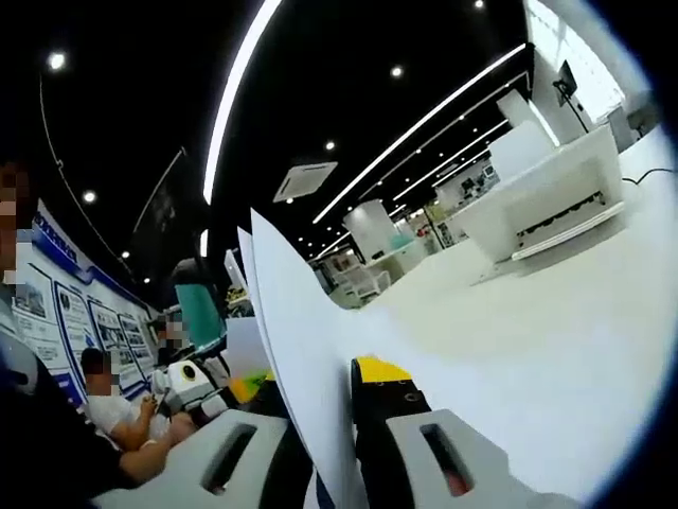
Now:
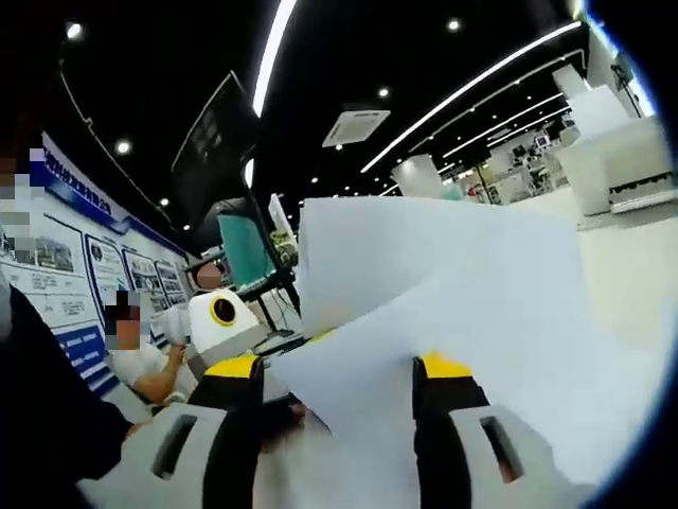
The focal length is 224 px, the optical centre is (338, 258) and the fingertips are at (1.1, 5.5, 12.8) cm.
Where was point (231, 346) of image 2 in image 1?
[194, 393]
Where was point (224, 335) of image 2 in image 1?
[189, 386]
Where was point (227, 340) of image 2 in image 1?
[192, 389]
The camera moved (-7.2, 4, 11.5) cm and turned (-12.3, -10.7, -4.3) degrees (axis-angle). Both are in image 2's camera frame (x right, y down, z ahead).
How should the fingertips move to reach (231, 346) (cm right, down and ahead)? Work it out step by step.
Match in image 1: (194, 393)
Lens distortion: too large to triangulate
Depth by eye ≈ 17.7 cm
Right of the camera ≈ -9.8 cm
Down from the camera ≈ 8.1 cm
From the fingertips = (right, down, depth) − fingertips = (-9.8, 8.1, 17.7) − (1.1, 5.5, 12.8) = (-10.9, 2.6, 4.9) cm
Between the fingers? no
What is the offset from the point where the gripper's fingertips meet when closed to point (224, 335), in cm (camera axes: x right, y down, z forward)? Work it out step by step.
Match in image 1: (189, 386)
Lens distortion: too large to triangulate
Depth by eye ≈ 17.7 cm
Right of the camera ≈ -10.4 cm
Down from the camera ≈ 7.1 cm
From the fingertips = (right, down, depth) − fingertips = (-10.4, 7.1, 17.7) − (1.1, 5.5, 12.8) = (-11.5, 1.6, 4.9) cm
Between the fingers? no
